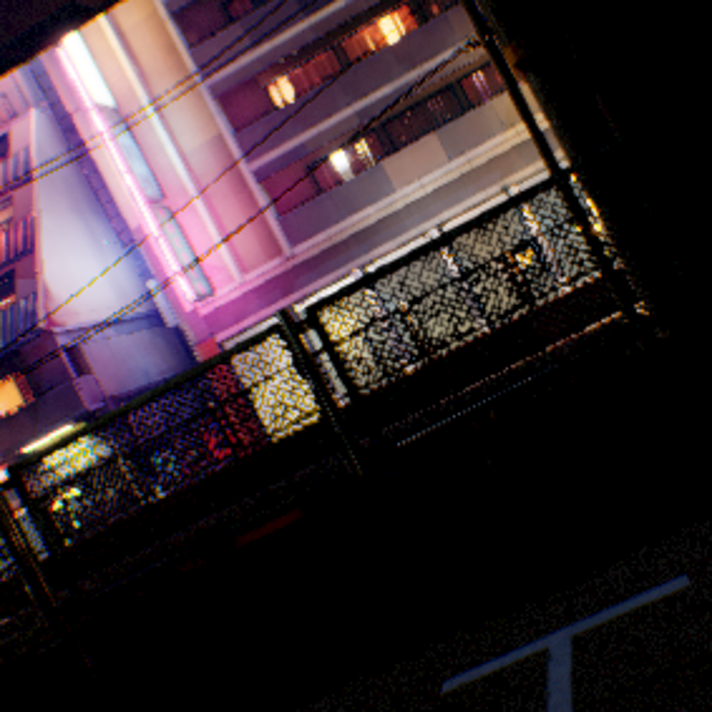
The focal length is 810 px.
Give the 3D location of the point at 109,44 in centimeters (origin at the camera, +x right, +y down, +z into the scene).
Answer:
(-812, -1067, 2781)

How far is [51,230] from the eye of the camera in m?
31.7

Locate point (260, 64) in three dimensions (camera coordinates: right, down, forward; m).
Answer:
(-2.97, -9.67, 26.38)

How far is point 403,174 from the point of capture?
84.3 ft

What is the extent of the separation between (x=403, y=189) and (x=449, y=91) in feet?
13.1

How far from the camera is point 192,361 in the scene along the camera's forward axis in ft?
118

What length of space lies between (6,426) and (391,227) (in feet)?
49.4

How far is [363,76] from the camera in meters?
25.6

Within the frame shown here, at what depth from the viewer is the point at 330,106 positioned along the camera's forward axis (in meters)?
26.0

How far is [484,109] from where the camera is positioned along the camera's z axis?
24691 millimetres

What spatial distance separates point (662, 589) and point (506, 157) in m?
22.6

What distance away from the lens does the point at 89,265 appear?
32.9 metres

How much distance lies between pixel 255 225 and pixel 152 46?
6929mm

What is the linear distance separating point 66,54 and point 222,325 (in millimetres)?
9966

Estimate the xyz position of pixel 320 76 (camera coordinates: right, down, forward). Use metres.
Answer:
(-1.06, -9.75, 27.57)

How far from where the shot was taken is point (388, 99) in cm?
2544

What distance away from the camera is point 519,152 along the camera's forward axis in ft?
81.4
